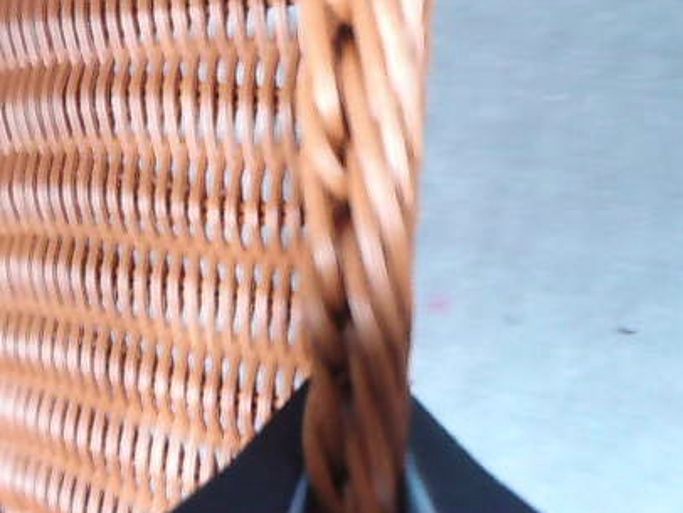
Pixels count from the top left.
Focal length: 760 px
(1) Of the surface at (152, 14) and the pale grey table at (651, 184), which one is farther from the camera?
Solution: The pale grey table at (651, 184).
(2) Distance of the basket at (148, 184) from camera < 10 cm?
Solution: No.
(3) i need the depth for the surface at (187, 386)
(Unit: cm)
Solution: 19.9 cm.
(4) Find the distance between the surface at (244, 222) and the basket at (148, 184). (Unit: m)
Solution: 0.034 m.
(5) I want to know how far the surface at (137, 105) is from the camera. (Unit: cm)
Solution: 20.5 cm.
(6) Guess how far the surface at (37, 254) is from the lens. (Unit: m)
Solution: 0.230 m.
